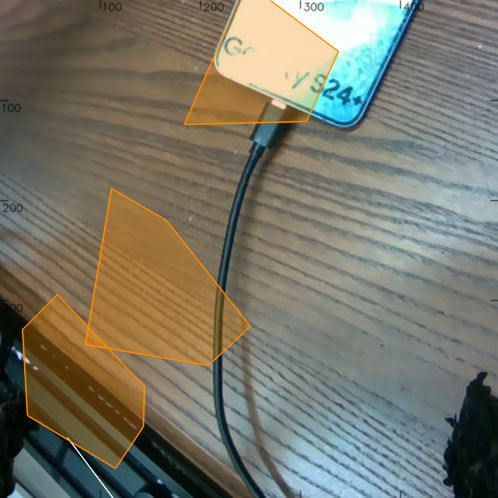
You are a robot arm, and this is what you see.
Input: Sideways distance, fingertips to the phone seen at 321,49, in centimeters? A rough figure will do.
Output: Right 4 cm.
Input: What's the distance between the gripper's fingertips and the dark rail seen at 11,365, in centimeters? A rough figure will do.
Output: 25 cm.
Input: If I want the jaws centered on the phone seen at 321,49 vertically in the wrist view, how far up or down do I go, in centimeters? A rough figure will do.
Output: Up 7 cm.
